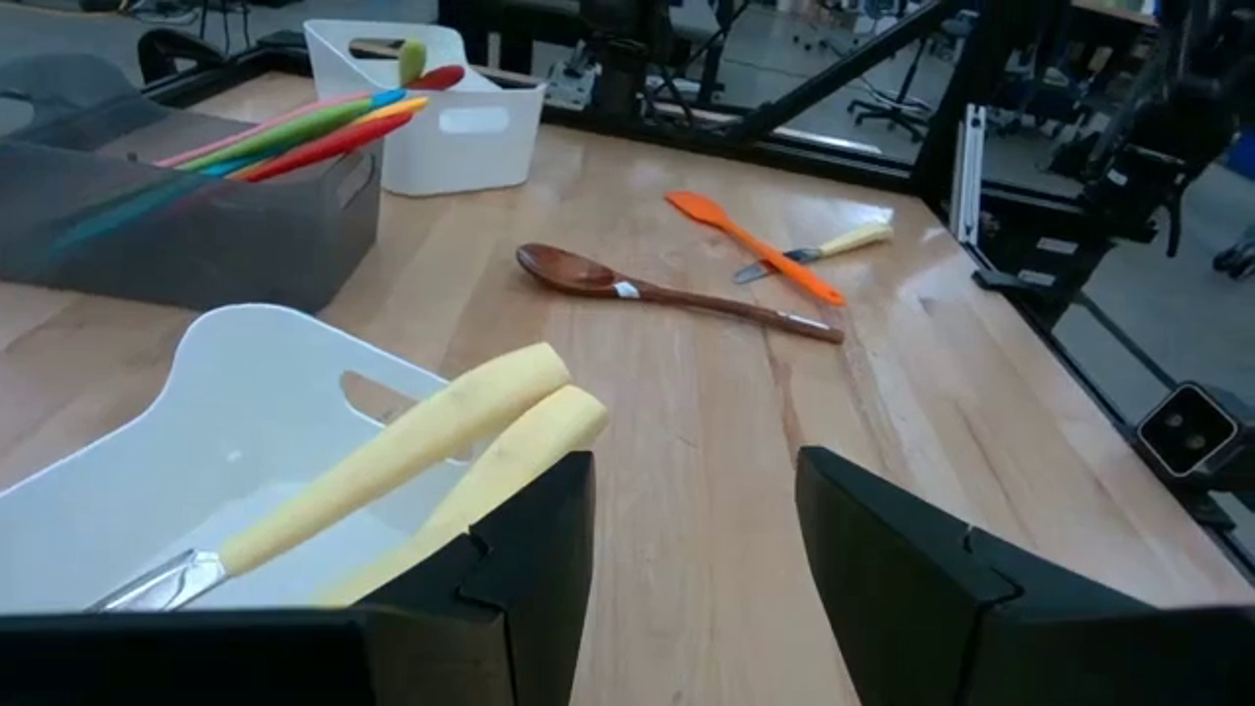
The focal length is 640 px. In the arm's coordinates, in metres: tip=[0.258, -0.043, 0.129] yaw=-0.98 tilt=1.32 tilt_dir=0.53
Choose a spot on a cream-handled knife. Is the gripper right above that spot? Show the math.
Cream-handled knife: pixel (495, 393)
Spot straight below the gripper: below the picture
Error right in the picture ≈ -0.042 m
Error up in the picture ≈ 0.069 m
Picture right, in the arm's axes = (cos(yaw), sin(yaw)) = (cos(-0.98), sin(-0.98)) = (0.557, -0.830)
Picture up, in the arm's axes = (-sin(yaw), cos(yaw)) = (0.830, 0.557)
Move = error right × picture right + error up × picture up = -0.042 × (0.557, -0.830) + 0.069 × (0.830, 0.557) = (0.034, 0.073) m
Goal = tip + move = (0.258, -0.043) + (0.034, 0.073) = (0.292, 0.030) m
Distance to move = √(0.034² + 0.073²) = 0.081 m
Lined up (within 0.02 m)? 0.081 ≥ 0.02, so no
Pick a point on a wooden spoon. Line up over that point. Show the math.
Wooden spoon: pixel (577, 275)
Spot straight below the gripper: below the picture
Error right in the picture ≈ -0.022 m
Error up in the picture ≈ 0.295 m
Picture right, in the arm's axes = (cos(yaw), sin(yaw)) = (cos(-0.98), sin(-0.98)) = (0.557, -0.830)
Picture up, in the arm's axes = (-sin(yaw), cos(yaw)) = (0.830, 0.557)
Move = error right × picture right + error up × picture up = -0.022 × (0.557, -0.830) + 0.295 × (0.830, 0.557) = (0.233, 0.183) m
Goal = tip + move = (0.258, -0.043) + (0.233, 0.183) = (0.491, 0.140) m
Distance to move = √(0.233² + 0.183²) = 0.296 m
Already lined up (within 0.02 m)? 0.296 ≥ 0.02, so no
